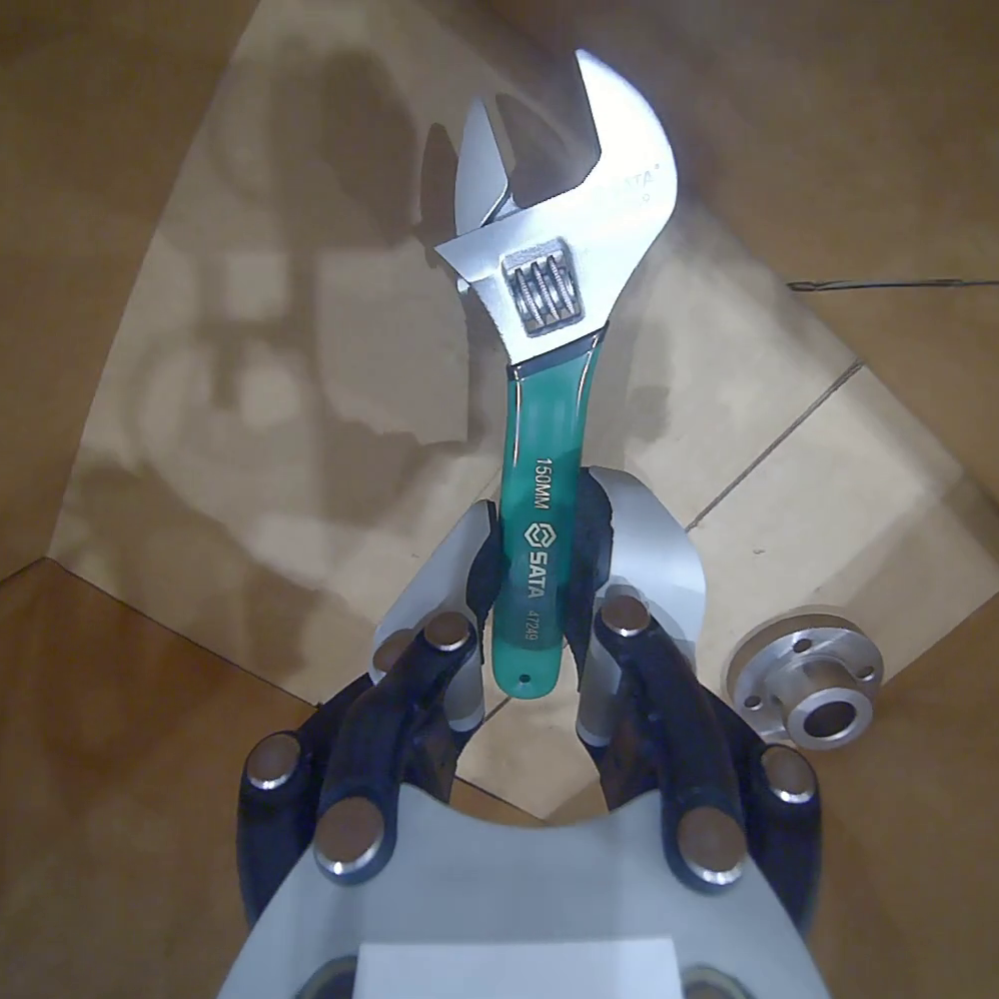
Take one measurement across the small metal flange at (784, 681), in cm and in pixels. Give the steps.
Real size ~ 5.8 cm
Endpoints: (726, 681), (882, 681)
Size in the image = 882 - 726 = 156 px
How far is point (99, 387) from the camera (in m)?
0.142
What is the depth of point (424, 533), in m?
0.163
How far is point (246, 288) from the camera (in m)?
0.131
